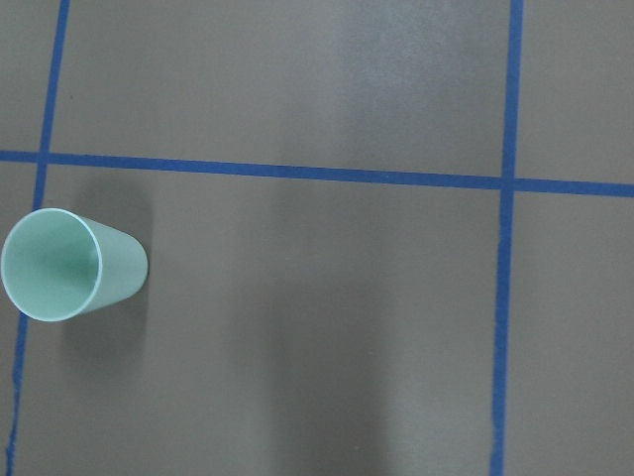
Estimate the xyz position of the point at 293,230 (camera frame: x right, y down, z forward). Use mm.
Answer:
(-20, -5, 384)

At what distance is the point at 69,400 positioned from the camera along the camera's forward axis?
39.7 cm

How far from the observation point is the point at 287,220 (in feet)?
1.26

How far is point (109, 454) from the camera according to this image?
389 mm

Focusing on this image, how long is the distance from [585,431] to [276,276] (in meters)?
0.27

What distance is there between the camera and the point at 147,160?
402mm

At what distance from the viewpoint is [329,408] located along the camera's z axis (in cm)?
37.1

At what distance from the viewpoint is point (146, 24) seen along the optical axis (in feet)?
1.35

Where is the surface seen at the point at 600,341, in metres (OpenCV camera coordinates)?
(0.218, 0.081, 0.350)

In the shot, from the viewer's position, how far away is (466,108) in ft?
1.23

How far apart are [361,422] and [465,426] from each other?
8.1 cm

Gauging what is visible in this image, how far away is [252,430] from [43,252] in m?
0.22

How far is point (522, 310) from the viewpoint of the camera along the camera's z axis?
1.177ft

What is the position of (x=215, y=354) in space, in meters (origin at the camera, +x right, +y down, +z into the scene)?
(-0.086, 0.099, 0.385)

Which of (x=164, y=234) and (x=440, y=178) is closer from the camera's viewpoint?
(x=440, y=178)

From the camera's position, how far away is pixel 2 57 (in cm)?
42.7

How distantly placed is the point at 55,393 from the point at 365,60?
39.2 centimetres

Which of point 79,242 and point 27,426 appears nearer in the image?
point 79,242

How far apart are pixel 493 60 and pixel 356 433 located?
0.32 m

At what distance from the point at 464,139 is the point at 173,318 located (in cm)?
28.5

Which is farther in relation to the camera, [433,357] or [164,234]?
[164,234]
